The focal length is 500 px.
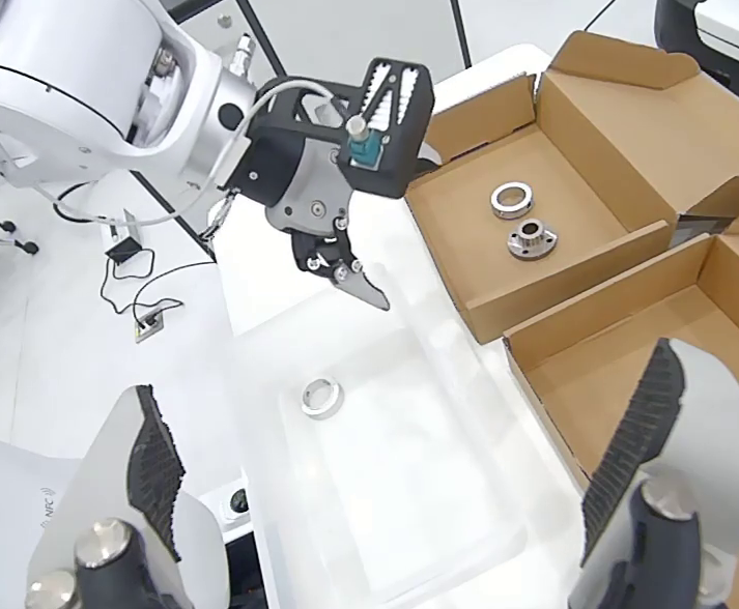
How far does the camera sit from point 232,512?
35.58 inches

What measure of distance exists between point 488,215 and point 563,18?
1990 mm

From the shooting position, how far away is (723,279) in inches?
17.05

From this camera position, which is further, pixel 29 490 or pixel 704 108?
pixel 704 108

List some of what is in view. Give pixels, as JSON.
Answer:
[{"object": "clear tray", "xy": [419, 589]}]

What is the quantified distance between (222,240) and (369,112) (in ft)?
1.912

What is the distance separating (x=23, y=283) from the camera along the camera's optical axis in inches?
97.59

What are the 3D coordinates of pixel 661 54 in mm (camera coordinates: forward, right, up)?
(682, 405, 354)

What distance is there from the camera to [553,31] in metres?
2.107

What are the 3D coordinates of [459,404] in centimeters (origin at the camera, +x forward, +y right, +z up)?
(49.2, 8.7, -10.1)

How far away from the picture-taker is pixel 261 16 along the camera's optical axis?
0.958m

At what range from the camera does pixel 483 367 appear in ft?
1.667

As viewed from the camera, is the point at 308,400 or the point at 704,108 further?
the point at 704,108

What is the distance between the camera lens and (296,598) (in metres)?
0.404

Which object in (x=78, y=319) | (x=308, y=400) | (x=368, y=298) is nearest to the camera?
(x=368, y=298)

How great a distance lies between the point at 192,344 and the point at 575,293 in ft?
5.118

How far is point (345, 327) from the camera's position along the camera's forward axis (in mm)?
607
